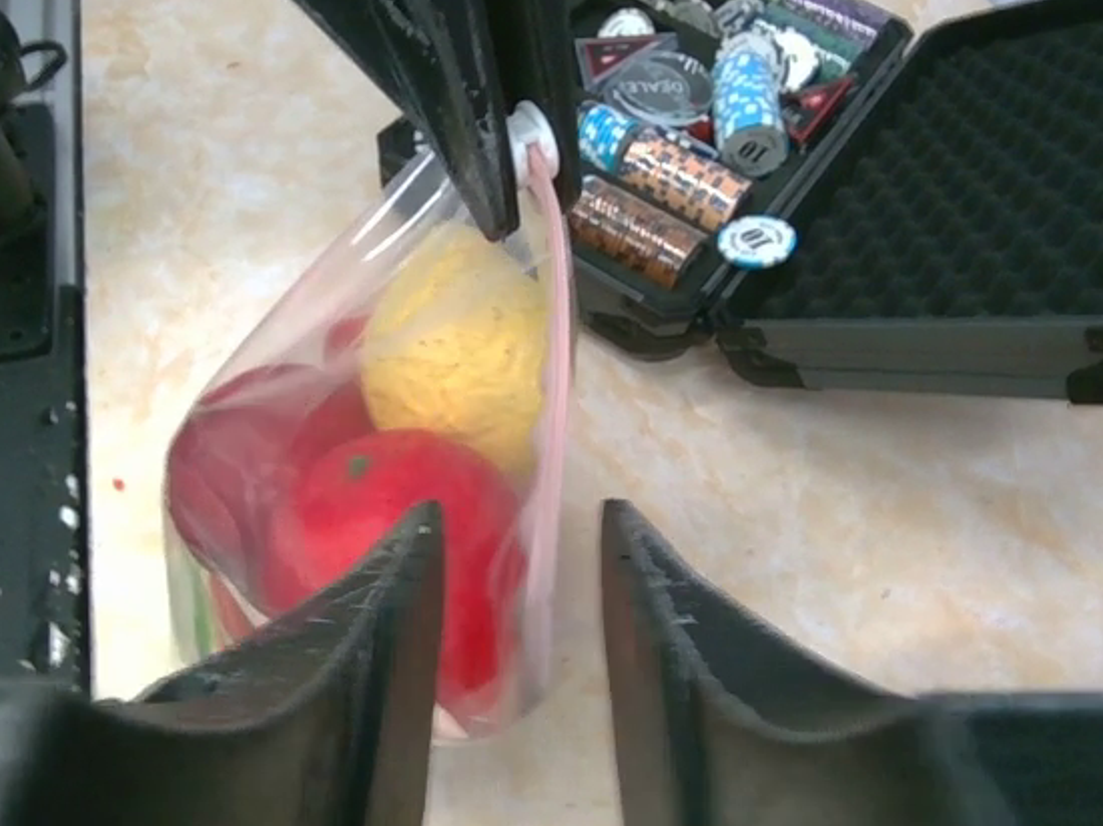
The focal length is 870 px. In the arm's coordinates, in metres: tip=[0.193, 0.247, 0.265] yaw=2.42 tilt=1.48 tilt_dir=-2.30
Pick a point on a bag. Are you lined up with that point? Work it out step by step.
Bag: pixel (412, 323)
Spot straight below the gripper: (472, 805)
Error right in the picture ~ -0.025 m
Error up in the picture ~ 0.066 m
Picture right, in the arm's axes = (cos(yaw), sin(yaw)) = (cos(2.42), sin(2.42)) = (-0.751, 0.661)
Picture up, in the arm's axes = (-sin(yaw), cos(yaw)) = (-0.661, -0.751)
Move = error right * picture right + error up * picture up = -0.025 * (-0.751, 0.661) + 0.066 * (-0.661, -0.751) = (-0.025, -0.066) m
New position = tip + move = (0.193, 0.247) + (-0.025, -0.066) = (0.168, 0.181) m
Distance to move = sqrt((-0.025)**2 + (-0.066)**2) = 0.071 m
Lined up (within 0.02 m)? 0.071 >= 0.02, so no
